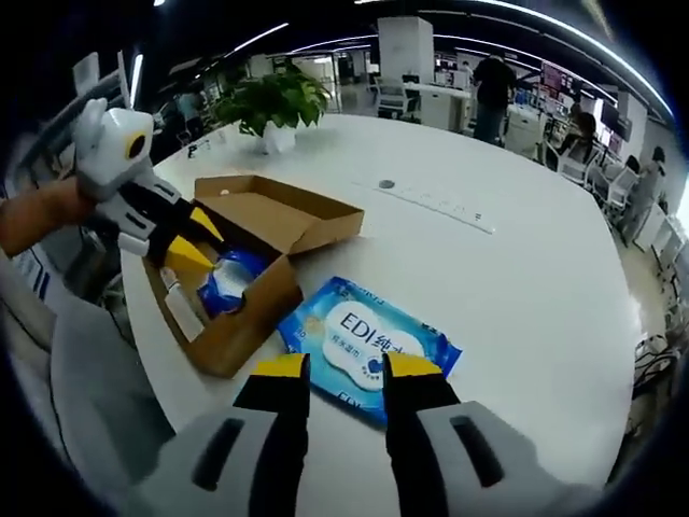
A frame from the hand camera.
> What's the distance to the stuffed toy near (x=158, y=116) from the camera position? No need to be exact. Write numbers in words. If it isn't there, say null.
null
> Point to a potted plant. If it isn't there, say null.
(x=270, y=102)
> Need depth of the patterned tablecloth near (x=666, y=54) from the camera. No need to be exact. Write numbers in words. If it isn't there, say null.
null
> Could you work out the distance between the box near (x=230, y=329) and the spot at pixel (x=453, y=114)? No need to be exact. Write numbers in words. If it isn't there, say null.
three hundred thirty-eight centimetres
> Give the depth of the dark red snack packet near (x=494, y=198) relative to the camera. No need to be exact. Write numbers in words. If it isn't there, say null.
null
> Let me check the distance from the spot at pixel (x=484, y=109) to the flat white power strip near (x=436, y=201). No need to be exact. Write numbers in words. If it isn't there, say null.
two hundred forty-three centimetres
